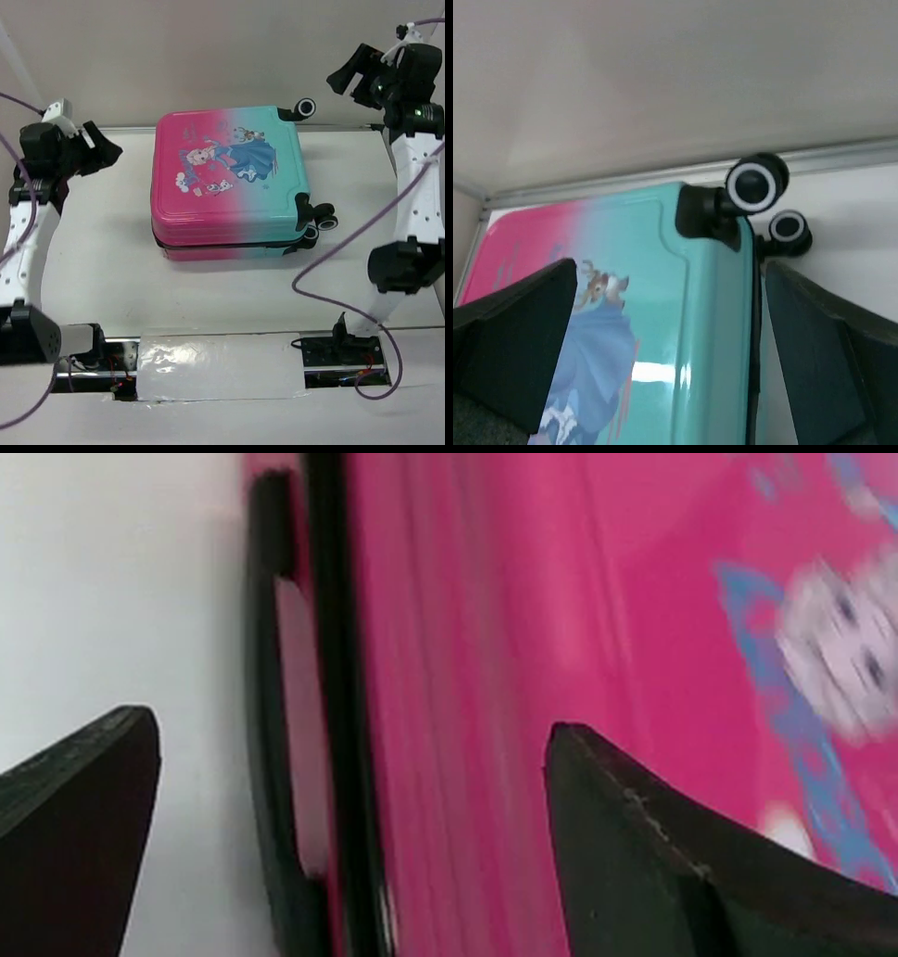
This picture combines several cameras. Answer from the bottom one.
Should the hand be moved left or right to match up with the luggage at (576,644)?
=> Right
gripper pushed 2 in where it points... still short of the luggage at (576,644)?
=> Yes
